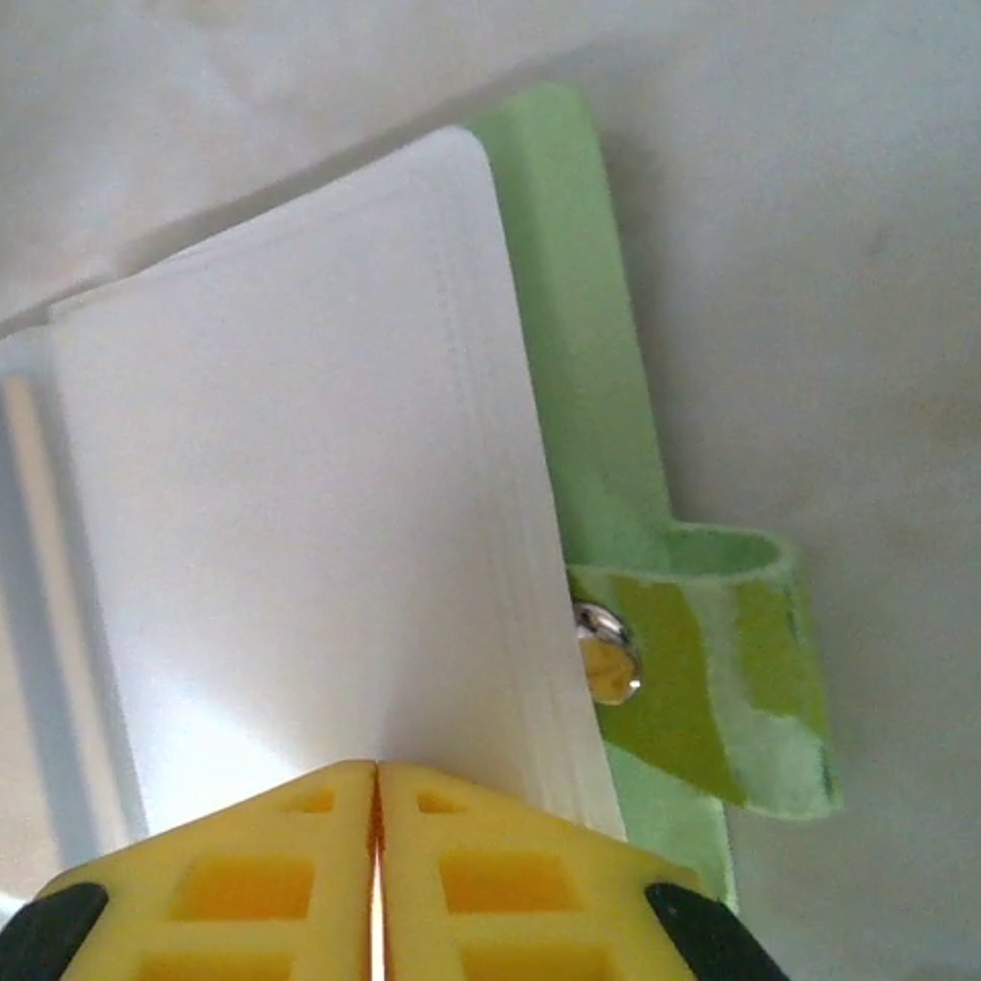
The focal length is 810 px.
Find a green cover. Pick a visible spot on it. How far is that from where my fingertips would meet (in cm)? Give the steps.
Where the fingertips would meet: at (379, 803), depth ≈ 9.3 cm
Green cover: at (726, 714), depth ≈ 6.7 cm
Forward = object depth − fingertip depth = 6.7 − 9.3 = -2.6 cm
Right of the fingertips ≈ 2.9 cm
Down from the fingertips ≈ -1.7 cm
Total distance = √(forward² + right² + down²) = √((-2.6)² + 2.9² + (-1.7)²) = 4.2 cm
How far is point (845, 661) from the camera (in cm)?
6.8
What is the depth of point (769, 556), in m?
0.067
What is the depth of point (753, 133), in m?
0.067
